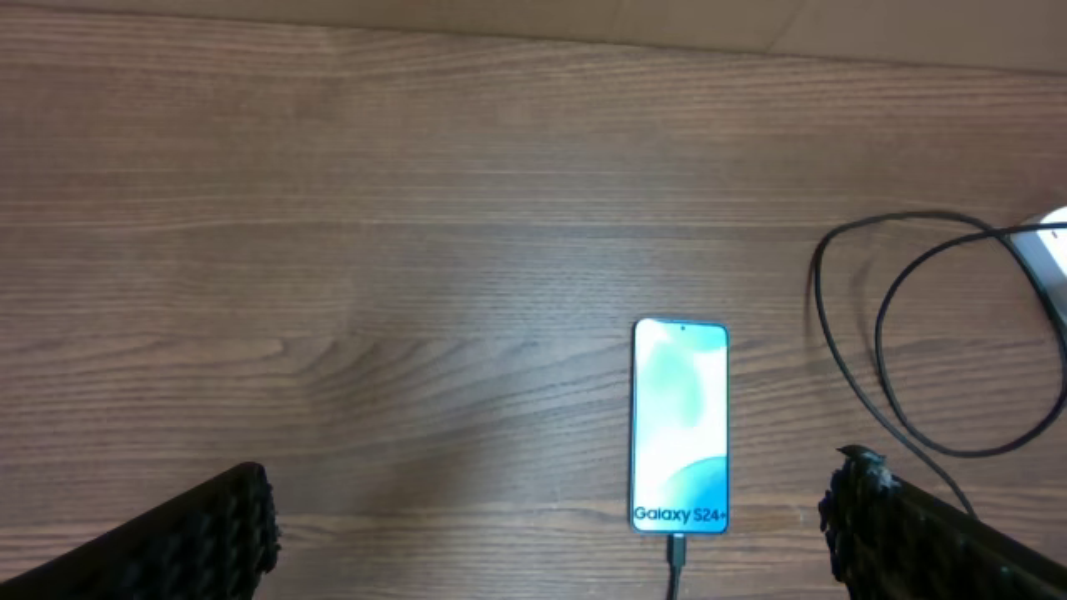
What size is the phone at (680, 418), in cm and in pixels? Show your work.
Actual size: about 15.8 cm
Edge pixels: (680, 320), (680, 532)
Size in pixels = 532 - 320 = 212 px
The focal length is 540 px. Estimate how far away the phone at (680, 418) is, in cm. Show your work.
Depth = focal length * actual size / size in pixels = 540 * 15.8 / 212 = 40.2 cm
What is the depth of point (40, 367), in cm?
37.2
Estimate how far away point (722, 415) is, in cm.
41.6
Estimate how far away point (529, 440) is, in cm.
40.4
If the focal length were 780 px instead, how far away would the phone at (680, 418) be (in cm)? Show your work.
Depth = focal length * actual size / size in pixels = 780 * 15.8 / 212 = 58.1 cm
